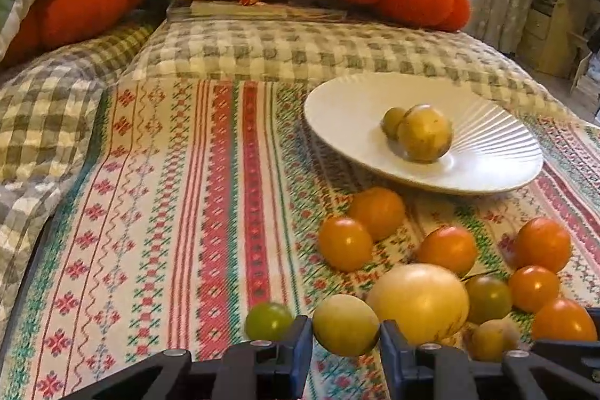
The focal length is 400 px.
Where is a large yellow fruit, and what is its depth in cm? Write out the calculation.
Position in the image: (423, 298)
Opposite edges: (386, 273), (459, 329)
Span in the image = √((459 − 386)² + (329 − 273)²) = 92 px
True span ≈ 4.7 cm
Distance from the camera = focal length × true span / span in the image = 400 × 4.7 / 92 = 20.4 cm
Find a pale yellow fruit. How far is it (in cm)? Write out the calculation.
Position in the image: (423, 129)
Opposite edges: (405, 115), (444, 154)
Span in the image = √((444 − 405)² + (154 − 115)²) = 55 px
True span ≈ 4.8 cm
Distance from the camera = focal length × true span / span in the image = 400 × 4.8 / 55 = 34.9 cm
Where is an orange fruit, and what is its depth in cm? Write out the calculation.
Position in the image: (378, 209)
Opposite edges: (360, 192), (397, 228)
Span in the image = √((397 − 360)² + (228 − 192)²) = 52 px
True span ≈ 3.5 cm
Distance from the camera = focal length × true span / span in the image = 400 × 3.5 / 52 = 26.9 cm
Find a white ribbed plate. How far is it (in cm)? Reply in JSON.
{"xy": [494, 156], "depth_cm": 34.6}
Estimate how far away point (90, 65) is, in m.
0.353
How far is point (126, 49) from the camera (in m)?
0.446
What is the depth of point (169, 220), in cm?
26.9
